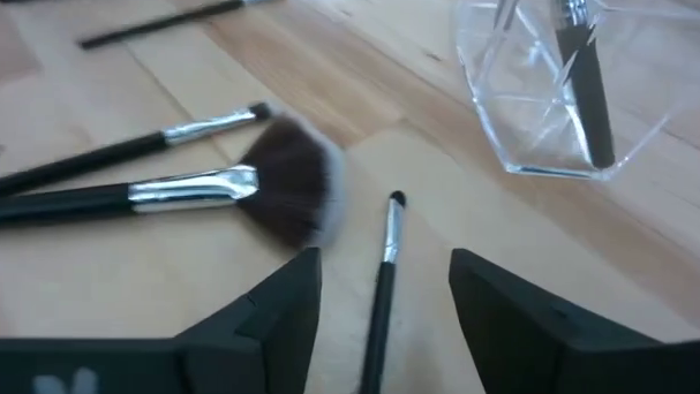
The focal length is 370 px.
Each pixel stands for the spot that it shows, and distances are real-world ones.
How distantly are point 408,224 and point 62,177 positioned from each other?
0.476 ft

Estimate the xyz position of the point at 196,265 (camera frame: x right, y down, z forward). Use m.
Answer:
(-0.056, 0.025, 0.137)

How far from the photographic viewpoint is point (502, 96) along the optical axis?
0.213 m

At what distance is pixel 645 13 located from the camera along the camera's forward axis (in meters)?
0.298

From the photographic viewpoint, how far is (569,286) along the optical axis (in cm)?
14.3

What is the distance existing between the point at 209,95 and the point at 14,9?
0.511 feet

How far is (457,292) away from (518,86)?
167mm

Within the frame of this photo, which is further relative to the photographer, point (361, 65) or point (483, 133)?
point (361, 65)

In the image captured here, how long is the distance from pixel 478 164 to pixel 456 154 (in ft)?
0.037

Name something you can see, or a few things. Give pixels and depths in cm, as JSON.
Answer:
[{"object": "fan brush", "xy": [283, 189], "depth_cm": 15.1}]

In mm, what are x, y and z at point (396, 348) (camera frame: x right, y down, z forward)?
(15, 51, 124)

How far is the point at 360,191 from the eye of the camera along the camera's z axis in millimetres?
164

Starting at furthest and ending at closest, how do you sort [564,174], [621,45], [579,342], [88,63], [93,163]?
1. [621,45]
2. [88,63]
3. [564,174]
4. [93,163]
5. [579,342]

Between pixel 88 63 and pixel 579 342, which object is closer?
pixel 579 342

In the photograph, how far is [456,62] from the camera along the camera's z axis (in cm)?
23.2

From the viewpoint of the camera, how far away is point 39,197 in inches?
5.49

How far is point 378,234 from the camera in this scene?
0.497 feet

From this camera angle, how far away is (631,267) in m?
0.150
